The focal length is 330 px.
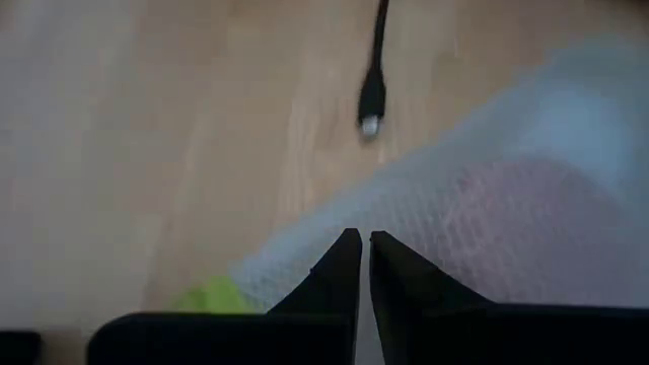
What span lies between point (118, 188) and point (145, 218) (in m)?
0.02

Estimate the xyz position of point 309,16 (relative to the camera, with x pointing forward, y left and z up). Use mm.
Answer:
(188, 10, 97)

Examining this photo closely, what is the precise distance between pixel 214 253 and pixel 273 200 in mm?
33

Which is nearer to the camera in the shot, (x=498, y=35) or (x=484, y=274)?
(x=484, y=274)

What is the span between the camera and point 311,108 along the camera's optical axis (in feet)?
0.54

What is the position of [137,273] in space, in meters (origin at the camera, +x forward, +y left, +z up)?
(0.128, 0.075, -0.034)

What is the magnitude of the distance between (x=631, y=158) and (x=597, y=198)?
1.20 inches

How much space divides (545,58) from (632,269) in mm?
121

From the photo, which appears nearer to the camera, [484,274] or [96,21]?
[484,274]

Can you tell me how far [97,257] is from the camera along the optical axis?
12.9cm

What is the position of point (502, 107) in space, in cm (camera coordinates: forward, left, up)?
(17.3, -9.3, 4.1)

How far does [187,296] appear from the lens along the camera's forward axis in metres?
0.13

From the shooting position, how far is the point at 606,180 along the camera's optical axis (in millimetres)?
155

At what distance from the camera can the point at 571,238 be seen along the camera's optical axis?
145 millimetres

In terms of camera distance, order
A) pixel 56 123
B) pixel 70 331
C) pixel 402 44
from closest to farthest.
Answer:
pixel 70 331, pixel 56 123, pixel 402 44

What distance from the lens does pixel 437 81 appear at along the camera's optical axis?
17.8 centimetres

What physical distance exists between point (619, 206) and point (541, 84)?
73 millimetres

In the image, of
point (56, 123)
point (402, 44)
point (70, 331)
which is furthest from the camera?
point (402, 44)

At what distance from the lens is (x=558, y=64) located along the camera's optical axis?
186 mm

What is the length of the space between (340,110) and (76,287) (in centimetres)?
13.5

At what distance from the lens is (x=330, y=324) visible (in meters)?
0.03

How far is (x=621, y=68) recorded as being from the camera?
18.2 cm

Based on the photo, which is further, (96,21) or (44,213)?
(96,21)
